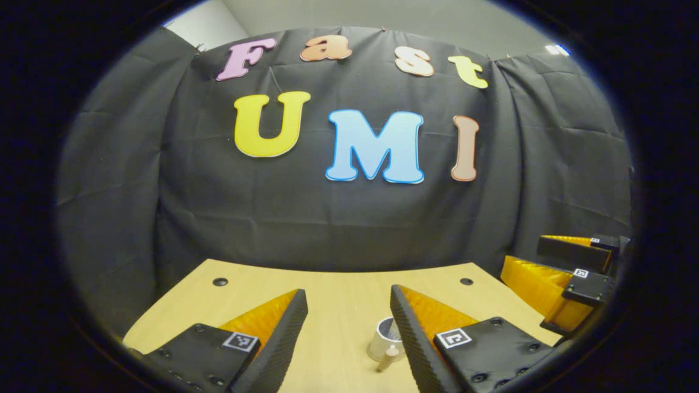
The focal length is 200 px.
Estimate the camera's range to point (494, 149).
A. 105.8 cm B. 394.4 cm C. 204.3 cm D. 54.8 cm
D
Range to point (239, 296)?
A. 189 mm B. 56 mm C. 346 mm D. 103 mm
C
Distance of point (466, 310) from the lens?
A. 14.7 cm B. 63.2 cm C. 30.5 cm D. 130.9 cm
C
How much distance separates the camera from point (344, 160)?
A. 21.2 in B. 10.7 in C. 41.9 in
A
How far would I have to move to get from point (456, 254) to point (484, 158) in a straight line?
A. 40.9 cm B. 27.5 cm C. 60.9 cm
A
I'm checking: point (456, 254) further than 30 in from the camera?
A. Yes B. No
B
